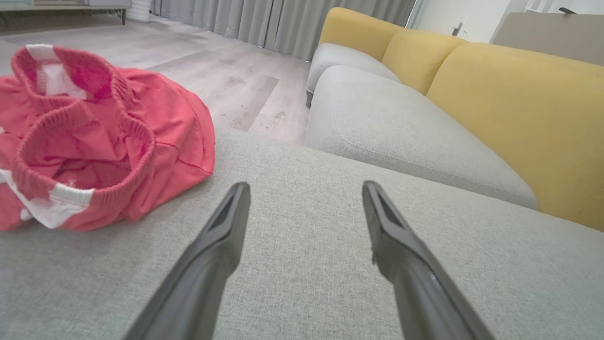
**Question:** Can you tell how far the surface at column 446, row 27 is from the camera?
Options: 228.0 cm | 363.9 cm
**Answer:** 228.0 cm

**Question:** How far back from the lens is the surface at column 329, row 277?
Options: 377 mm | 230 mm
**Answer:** 230 mm

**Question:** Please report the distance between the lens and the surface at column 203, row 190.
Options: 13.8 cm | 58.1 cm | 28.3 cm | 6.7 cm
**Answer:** 28.3 cm

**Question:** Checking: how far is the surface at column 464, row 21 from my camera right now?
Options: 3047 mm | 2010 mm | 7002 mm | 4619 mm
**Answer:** 2010 mm

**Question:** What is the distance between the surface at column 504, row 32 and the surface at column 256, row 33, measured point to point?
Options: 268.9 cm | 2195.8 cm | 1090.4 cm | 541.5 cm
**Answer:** 268.9 cm

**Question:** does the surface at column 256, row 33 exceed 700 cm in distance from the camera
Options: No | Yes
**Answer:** No

